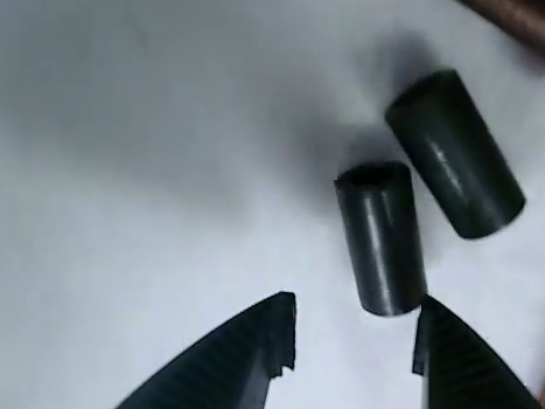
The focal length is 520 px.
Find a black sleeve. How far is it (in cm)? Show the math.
Location: (379, 237)
Edge pixels: (370, 163), (395, 316)
Span in pixels = sqrt((395 - 370)**2 + (316 - 163)**2) = 155 px
Physical span ~ 3.8 cm
Distance from the camera = focal length * physical span / span in pixels = 520 * 3.8 / 155 = 12.7 cm
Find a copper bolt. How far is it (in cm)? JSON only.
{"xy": [525, 13], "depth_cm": 10.4}
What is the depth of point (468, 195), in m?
0.115
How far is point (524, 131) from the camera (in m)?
0.124
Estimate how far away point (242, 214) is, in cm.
13.8
